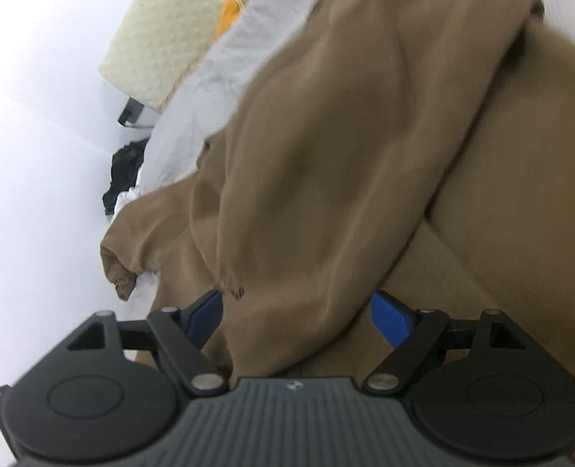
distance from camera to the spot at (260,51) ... 24.2 in.
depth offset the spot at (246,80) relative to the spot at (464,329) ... 22.3 in.
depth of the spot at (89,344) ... 2.8 in.
